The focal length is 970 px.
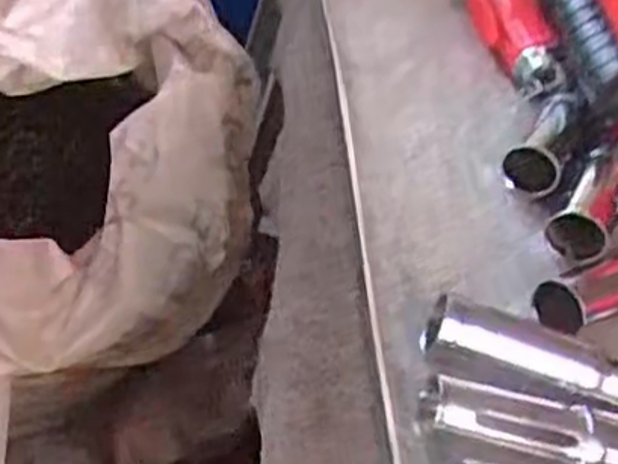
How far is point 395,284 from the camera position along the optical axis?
1.540 ft

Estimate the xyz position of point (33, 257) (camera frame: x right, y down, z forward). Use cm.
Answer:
(-19.1, 1.8, 66.0)

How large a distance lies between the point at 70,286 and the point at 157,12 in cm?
22.8

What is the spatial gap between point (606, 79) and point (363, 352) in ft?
0.754

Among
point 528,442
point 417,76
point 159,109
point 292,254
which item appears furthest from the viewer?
point 159,109

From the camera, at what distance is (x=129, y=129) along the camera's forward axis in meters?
0.703

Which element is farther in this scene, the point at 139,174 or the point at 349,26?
the point at 139,174

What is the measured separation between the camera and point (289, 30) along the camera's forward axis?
0.655 metres

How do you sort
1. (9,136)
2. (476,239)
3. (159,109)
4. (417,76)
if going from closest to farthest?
(476,239), (417,76), (159,109), (9,136)

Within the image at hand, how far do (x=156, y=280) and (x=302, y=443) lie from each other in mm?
286

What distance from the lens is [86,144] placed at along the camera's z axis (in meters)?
0.945

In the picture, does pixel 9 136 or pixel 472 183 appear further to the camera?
pixel 9 136

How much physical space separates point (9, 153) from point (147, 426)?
0.997 ft

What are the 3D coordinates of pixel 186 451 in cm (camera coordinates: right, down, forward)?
(-11.6, 20.7, 91.3)

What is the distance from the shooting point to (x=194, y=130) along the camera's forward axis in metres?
0.692

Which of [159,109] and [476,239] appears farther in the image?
[159,109]

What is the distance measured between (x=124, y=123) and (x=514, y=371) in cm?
38.2

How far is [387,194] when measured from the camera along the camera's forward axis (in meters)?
0.514

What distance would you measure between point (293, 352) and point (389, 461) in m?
0.061

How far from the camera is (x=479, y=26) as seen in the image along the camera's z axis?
2.044ft

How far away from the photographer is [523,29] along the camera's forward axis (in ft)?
2.043

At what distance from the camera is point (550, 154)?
0.543 meters

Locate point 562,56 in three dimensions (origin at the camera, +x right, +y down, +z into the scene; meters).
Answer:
(0.142, -0.101, 0.600)
